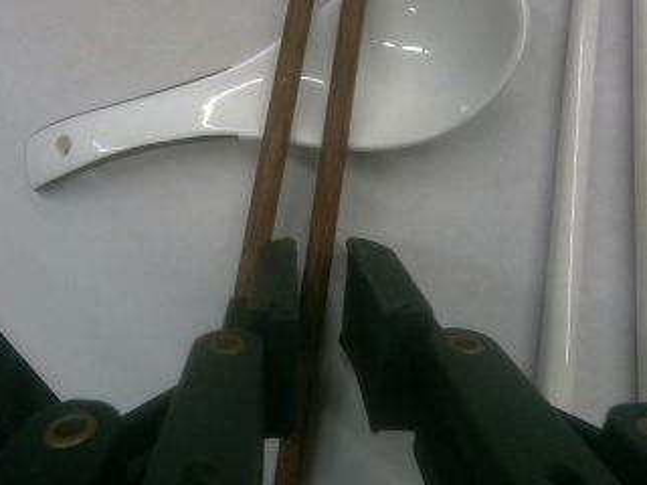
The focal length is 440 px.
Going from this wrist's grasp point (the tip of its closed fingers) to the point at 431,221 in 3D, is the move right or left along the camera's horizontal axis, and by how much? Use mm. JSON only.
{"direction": "right", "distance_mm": 30}

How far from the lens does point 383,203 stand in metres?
0.117

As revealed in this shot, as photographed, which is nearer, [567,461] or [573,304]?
[567,461]

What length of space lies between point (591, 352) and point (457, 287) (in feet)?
0.109

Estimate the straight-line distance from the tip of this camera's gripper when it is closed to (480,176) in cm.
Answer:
4.8

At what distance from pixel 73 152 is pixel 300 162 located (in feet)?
0.202

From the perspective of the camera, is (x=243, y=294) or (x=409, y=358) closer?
(x=409, y=358)

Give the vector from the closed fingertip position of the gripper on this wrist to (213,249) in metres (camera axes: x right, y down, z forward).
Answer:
(-0.028, -0.005, 0.007)

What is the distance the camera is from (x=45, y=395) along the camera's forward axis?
0.120m

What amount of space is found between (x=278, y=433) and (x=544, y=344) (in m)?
0.071

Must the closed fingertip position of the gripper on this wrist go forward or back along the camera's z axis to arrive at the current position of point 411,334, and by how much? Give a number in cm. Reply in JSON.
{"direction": "back", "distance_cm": 4.1}

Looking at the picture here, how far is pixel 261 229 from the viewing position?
9.6 centimetres

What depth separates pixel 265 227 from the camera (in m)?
0.097

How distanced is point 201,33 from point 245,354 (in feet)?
0.337

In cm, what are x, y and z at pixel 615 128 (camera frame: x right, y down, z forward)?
(7.0, -2.8, 11.3)

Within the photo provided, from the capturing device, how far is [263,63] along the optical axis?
11.1 cm

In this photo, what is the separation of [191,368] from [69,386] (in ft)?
0.274

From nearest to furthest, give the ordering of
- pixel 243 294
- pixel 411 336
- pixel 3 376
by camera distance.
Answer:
pixel 411 336
pixel 243 294
pixel 3 376

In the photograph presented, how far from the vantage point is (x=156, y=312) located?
0.390 feet

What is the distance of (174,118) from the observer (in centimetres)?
11.0

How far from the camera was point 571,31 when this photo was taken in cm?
11.6

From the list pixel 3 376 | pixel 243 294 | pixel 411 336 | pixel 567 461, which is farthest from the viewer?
pixel 3 376

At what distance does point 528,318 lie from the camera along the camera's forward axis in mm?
111

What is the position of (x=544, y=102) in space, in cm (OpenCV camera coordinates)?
(5.5, -3.5, 11.6)

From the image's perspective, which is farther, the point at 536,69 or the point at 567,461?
the point at 536,69

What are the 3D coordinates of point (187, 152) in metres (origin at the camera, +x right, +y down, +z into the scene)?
(-0.039, -0.026, 0.123)

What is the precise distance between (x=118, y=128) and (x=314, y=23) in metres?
0.058
